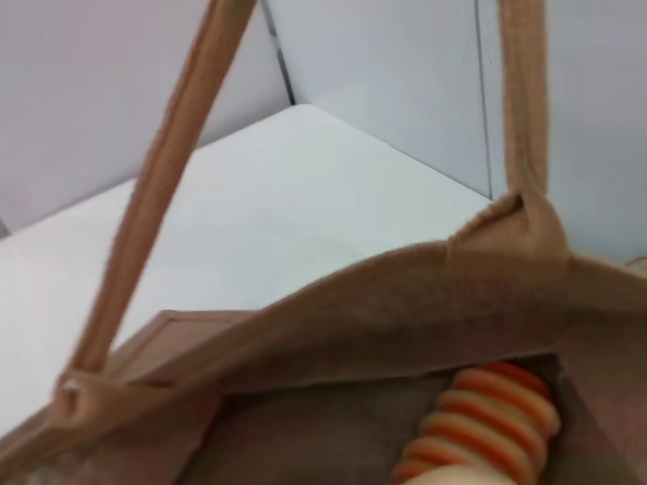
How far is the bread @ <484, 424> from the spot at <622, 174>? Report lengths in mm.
The 3D distance between the bread @ <484, 424> and the spot at <622, 174> comes to 194mm.
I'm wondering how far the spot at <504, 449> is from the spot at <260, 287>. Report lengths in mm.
A straight line from the spot at <260, 287> to the spot at <504, 449> would be 271mm long.
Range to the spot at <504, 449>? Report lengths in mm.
From the viewpoint of this photo, the spot at <504, 449> is 300mm away.
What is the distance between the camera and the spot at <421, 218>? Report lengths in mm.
Relative to the camera, the spot at <421, 218> sits at a depth of 548mm.
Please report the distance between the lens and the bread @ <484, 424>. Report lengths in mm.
From the viewpoint of this photo, the bread @ <484, 424> is 315mm away.
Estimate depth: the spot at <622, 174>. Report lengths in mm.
Looking through the camera, the spot at <622, 174> is about 397mm away.
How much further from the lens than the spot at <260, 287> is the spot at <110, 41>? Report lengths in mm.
The depth offset of the spot at <110, 41> relative to the spot at <260, 287> is 171mm.
